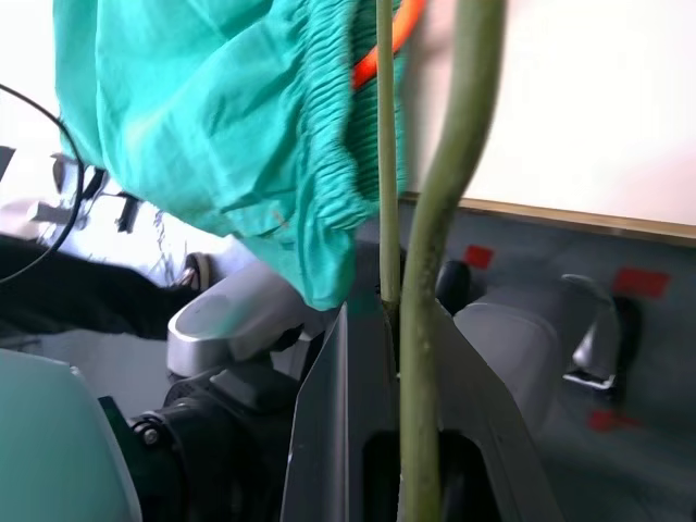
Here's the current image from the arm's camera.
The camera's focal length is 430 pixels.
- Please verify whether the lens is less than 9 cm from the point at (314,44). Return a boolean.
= False
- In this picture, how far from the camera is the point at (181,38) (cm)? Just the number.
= 21.5
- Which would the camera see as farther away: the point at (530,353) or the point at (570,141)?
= point at (530,353)
